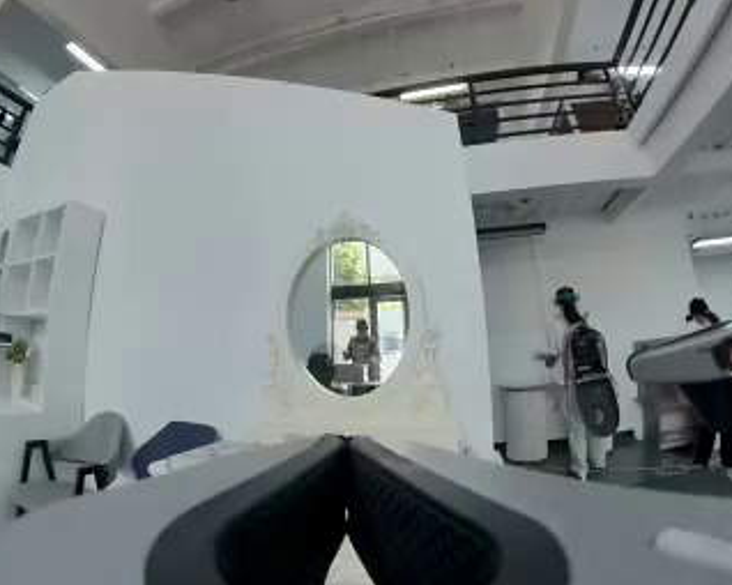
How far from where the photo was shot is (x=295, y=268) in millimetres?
1311

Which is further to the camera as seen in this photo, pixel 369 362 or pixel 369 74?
pixel 369 74

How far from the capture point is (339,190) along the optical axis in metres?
1.349

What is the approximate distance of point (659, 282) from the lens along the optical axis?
3363mm

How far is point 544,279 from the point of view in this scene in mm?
3729

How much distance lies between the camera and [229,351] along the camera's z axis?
1.360 m

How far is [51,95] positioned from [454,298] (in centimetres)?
426.7

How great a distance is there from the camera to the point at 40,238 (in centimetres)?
155.4

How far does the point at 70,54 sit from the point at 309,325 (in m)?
5.484

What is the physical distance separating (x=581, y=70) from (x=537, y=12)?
2.129m

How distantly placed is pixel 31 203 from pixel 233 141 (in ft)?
7.041

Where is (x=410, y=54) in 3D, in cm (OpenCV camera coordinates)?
(82.3, -406.6, 516.2)

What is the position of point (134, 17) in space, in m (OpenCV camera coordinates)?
(-3.494, -4.167, 3.688)

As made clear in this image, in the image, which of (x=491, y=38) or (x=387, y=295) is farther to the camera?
(x=491, y=38)

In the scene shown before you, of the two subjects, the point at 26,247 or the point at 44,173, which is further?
the point at 44,173

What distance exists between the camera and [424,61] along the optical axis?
5.268 m

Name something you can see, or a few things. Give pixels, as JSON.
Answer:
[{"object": "mirror", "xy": [348, 316]}]

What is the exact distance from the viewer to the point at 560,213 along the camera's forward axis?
3643mm
